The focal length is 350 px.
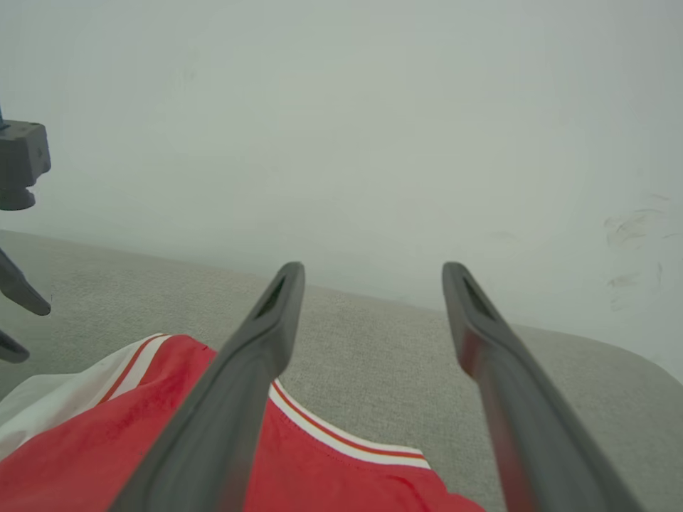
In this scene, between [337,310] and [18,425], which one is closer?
[18,425]

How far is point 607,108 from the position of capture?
1.493 ft

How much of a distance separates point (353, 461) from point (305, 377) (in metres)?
0.09

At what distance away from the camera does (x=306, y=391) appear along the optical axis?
0.935 ft

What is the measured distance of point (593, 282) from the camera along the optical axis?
1.798 ft

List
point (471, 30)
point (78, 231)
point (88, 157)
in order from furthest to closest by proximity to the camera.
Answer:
point (78, 231), point (88, 157), point (471, 30)

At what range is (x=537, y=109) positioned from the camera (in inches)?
18.78

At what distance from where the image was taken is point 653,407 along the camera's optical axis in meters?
0.31

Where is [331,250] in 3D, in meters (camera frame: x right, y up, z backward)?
(-0.019, 0.010, -0.633)

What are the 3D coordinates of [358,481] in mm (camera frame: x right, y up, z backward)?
(11, -143, -217)

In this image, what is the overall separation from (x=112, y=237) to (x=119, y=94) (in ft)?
0.92

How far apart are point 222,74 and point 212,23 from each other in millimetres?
73

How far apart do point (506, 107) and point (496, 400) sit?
53.0cm

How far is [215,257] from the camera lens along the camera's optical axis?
0.69 metres

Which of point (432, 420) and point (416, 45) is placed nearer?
point (432, 420)

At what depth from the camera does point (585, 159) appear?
1.593ft

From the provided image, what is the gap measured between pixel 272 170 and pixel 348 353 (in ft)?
1.25

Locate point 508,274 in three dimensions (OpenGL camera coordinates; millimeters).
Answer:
(287, -32, -577)

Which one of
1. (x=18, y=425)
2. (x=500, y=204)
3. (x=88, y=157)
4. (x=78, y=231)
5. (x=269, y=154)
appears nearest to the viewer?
(x=18, y=425)

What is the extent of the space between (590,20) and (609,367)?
1.473 feet

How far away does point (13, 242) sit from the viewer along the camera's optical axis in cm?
50.8

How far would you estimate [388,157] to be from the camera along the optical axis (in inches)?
21.68

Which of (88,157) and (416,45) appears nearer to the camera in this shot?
(416,45)
